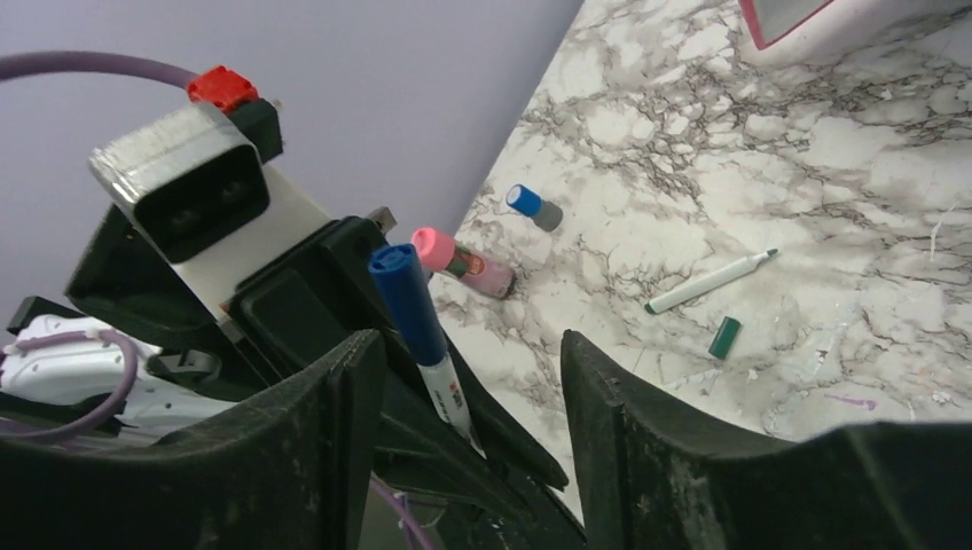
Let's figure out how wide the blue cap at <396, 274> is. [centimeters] 1.1 centimeters
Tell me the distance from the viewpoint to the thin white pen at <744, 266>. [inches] 14.9 inches
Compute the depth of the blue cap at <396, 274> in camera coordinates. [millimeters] 117 millimeters
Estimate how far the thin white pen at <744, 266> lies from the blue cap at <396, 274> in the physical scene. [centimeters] 34.0 centimeters
